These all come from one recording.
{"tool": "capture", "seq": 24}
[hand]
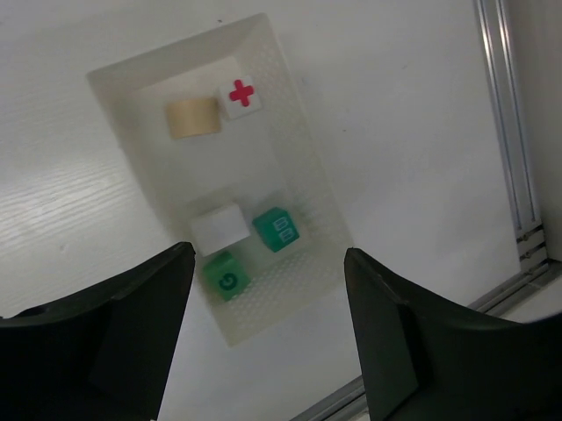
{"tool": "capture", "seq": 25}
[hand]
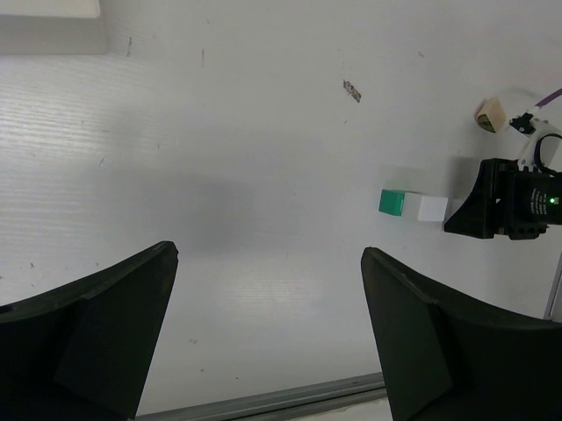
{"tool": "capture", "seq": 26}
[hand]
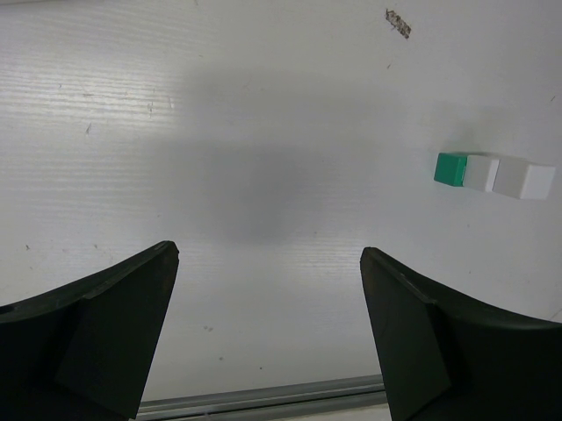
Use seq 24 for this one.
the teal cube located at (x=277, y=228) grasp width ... 3.3 centimetres
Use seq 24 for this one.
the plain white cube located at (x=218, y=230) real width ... 4.8 centimetres
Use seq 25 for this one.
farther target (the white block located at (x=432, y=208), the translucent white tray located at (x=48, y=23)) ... the white block
